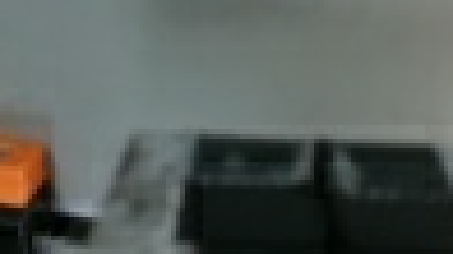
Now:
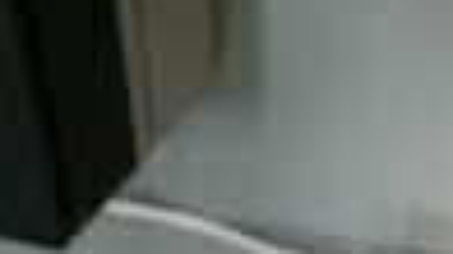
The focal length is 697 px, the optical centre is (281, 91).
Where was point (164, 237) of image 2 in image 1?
out of view
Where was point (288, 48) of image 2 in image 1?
out of view
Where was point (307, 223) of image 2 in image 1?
out of view
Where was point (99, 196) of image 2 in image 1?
out of view
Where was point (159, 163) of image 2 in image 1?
out of view
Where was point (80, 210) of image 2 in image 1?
out of view
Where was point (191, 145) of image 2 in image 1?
out of view
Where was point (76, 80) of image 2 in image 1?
out of view
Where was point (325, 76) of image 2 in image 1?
out of view
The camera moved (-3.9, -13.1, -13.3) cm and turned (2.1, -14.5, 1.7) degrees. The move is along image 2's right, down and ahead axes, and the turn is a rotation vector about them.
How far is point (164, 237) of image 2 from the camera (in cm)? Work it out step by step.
In image 1: out of view, so can't triangulate
Depth ≈ 35.9 cm
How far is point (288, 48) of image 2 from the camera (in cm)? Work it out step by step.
In image 1: out of view, so can't triangulate
Depth ≈ 28.8 cm
